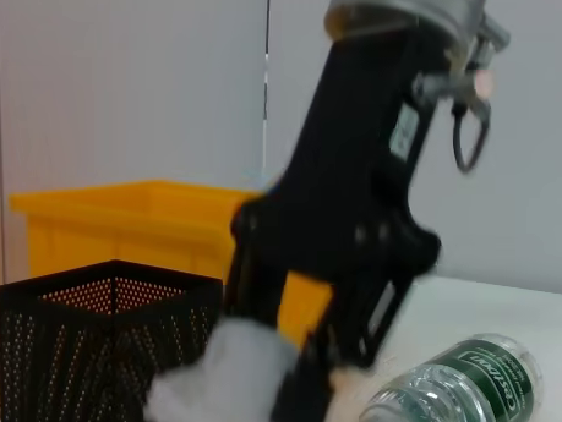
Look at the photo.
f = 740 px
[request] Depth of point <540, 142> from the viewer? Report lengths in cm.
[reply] Approx. 77.8 cm
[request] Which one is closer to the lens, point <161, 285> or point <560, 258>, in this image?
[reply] Point <161, 285>
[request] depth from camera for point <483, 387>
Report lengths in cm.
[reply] Approx. 38.2 cm
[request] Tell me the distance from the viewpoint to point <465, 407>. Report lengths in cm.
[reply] Approx. 36.4 cm
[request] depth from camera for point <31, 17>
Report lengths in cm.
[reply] Approx. 58.1 cm
